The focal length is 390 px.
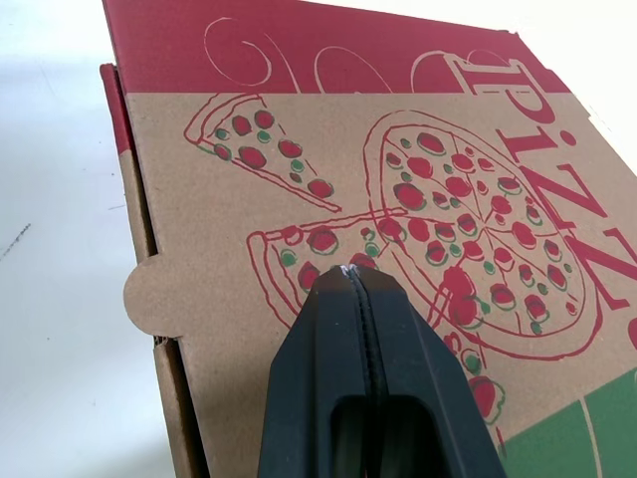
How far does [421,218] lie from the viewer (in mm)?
128

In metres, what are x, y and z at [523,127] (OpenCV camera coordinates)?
(0.090, -0.050, 0.171)

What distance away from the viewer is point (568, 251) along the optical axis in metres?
0.14

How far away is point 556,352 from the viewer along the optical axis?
0.393 feet

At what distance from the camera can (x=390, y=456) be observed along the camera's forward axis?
0.06 metres

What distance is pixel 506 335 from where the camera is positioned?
117mm

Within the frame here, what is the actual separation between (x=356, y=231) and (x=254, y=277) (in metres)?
0.04

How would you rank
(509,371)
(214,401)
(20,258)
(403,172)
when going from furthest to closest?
(20,258), (403,172), (509,371), (214,401)

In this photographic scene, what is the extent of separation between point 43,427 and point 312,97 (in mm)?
154

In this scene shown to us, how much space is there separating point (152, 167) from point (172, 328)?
0.142 feet

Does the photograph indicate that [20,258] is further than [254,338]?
Yes

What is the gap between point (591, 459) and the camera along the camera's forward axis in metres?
0.11

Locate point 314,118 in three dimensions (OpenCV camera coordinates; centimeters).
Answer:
(-0.2, -4.1, 13.1)

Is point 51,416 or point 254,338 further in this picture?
point 51,416

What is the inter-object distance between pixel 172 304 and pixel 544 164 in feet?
0.51

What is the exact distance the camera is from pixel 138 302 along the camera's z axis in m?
0.09

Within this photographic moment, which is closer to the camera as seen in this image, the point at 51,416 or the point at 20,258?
the point at 51,416

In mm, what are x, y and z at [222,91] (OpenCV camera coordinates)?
(-31, -47, 122)

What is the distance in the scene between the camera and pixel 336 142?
0.430 feet

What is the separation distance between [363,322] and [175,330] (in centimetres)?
4.4

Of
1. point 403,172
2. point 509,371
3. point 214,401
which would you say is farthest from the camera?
point 403,172

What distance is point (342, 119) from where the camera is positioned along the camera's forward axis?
13.6cm

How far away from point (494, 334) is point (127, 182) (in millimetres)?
112
